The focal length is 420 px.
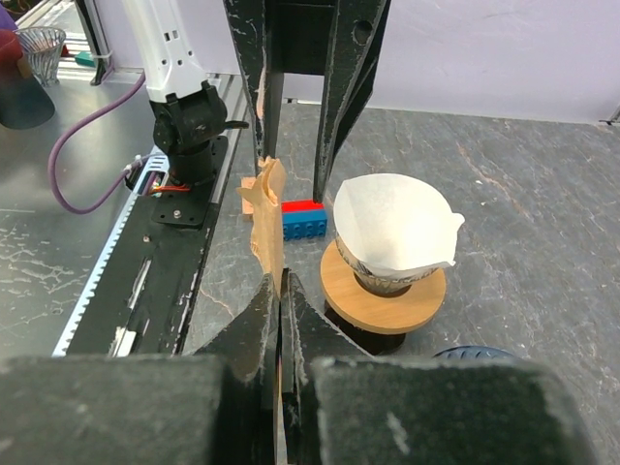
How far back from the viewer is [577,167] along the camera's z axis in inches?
27.35

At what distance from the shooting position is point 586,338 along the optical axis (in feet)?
1.593

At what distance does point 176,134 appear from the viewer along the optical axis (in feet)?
1.670

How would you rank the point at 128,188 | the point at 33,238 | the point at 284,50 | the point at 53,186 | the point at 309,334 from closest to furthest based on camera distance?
the point at 309,334 → the point at 284,50 → the point at 53,186 → the point at 33,238 → the point at 128,188

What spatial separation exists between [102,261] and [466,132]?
615 millimetres

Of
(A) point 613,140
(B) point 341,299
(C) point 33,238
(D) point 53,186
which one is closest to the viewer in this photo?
(B) point 341,299

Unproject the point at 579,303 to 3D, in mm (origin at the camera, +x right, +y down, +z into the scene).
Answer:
(322, 85, 517)

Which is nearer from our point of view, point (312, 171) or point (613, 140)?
point (312, 171)

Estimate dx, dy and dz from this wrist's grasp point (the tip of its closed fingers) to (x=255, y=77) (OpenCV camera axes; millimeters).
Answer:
(-14, -86, 37)

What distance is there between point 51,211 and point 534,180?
713 millimetres

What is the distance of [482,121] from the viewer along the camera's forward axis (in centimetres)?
76.7

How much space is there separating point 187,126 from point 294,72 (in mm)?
303

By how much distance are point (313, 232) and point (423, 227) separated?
0.721ft

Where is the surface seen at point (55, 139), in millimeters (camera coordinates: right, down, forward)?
(-416, -153, 658)

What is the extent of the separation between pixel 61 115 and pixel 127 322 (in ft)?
1.489

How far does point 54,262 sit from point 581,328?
0.631 meters

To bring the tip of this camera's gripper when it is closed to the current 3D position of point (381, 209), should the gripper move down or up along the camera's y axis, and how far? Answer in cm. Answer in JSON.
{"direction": "up", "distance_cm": 3.7}

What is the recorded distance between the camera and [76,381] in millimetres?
32

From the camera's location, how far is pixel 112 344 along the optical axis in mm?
434

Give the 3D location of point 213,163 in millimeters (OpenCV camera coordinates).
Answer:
(-146, -105, 626)

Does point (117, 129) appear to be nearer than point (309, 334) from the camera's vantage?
No

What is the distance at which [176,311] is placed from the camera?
1.541ft

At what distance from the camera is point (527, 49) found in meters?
0.764

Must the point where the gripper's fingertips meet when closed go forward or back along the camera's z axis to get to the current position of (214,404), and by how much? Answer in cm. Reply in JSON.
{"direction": "back", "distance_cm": 11.6}

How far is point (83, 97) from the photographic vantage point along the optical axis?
29.20 inches

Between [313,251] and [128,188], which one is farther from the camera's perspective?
[128,188]

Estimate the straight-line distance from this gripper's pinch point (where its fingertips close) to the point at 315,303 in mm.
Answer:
349
